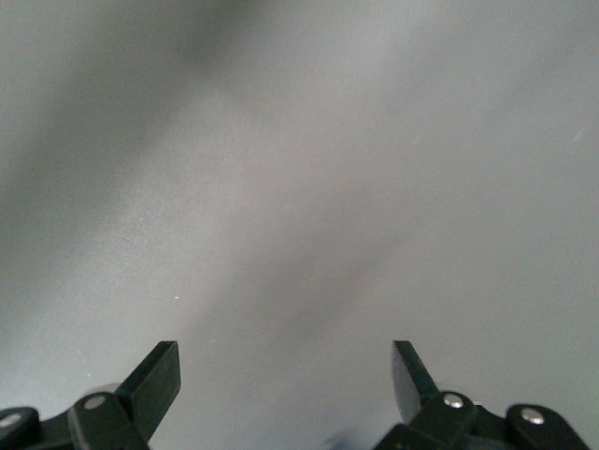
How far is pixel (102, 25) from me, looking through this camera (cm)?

31.3 centimeters.

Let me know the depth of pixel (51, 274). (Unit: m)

0.392 meters.

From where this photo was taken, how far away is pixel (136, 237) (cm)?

38.0 centimeters.

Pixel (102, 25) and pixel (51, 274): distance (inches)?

10.3 inches.

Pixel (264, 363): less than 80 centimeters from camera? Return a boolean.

True

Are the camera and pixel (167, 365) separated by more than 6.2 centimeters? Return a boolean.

True

